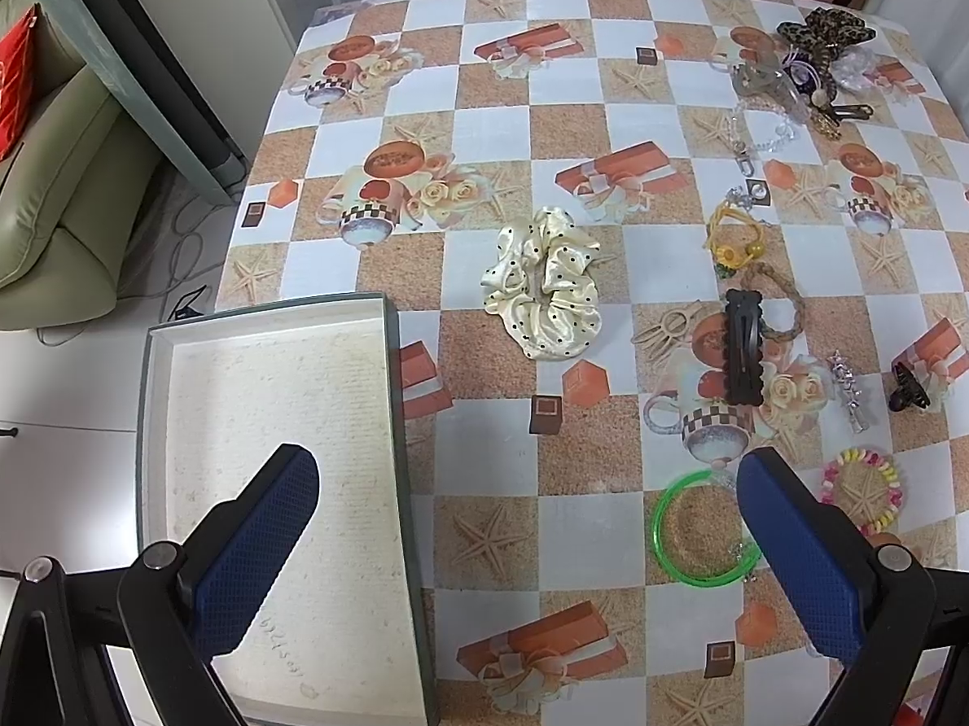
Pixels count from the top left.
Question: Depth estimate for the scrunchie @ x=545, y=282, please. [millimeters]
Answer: 324 mm

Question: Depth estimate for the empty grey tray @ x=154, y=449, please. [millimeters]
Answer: 292 mm

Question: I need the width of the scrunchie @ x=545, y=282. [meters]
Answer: 0.074 m

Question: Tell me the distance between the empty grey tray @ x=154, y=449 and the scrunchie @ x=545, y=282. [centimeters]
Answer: 31.9 cm

